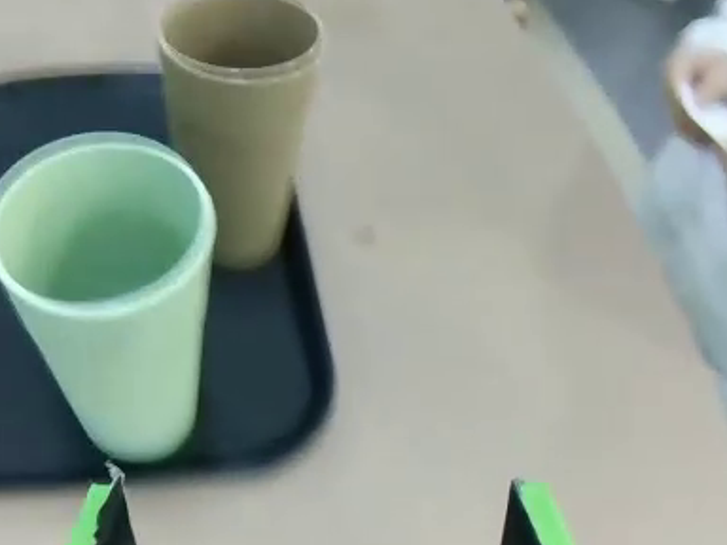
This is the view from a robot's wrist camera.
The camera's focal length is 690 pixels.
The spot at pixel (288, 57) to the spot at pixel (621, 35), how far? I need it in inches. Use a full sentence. The actual distance between the spot at pixel (288, 57) and the spot at pixel (621, 35) is close to 100.7 in.
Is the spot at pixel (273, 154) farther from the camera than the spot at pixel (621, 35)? no
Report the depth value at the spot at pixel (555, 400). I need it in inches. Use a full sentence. The camera is separated from the spot at pixel (555, 400) by 16.8 in.
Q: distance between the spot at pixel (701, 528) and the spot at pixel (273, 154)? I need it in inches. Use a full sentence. Going straight from the spot at pixel (701, 528) to the spot at pixel (273, 154) covers 13.8 in.
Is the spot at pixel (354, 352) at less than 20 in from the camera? yes
